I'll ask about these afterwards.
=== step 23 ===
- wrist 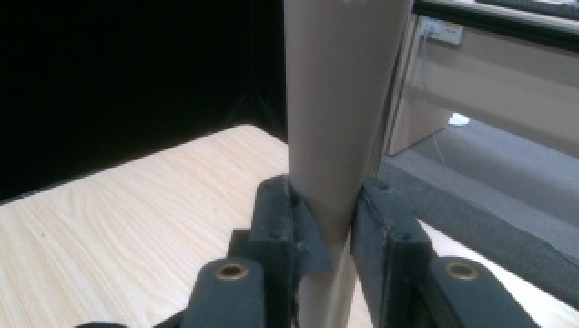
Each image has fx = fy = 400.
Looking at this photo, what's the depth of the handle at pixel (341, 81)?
~7 centimeters
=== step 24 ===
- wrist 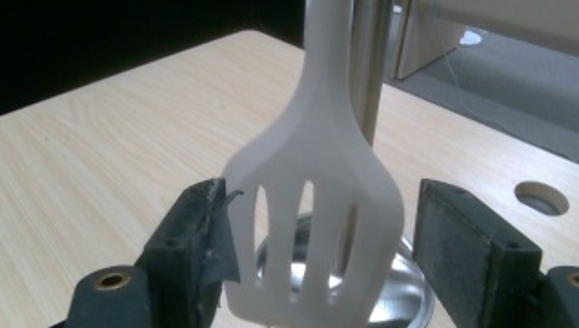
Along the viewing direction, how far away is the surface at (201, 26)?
~105 centimeters
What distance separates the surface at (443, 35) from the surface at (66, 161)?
~226 centimeters
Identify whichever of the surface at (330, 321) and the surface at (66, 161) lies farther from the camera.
the surface at (66, 161)
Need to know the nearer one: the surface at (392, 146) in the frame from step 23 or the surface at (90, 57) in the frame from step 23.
the surface at (90, 57) in the frame from step 23
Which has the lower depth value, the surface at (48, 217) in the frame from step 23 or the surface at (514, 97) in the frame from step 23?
the surface at (48, 217) in the frame from step 23
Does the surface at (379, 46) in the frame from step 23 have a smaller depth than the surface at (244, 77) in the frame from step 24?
yes
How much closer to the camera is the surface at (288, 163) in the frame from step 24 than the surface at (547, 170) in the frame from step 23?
211 centimeters
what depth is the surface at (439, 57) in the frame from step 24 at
~238 centimeters
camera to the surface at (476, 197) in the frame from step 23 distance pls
~200 centimeters
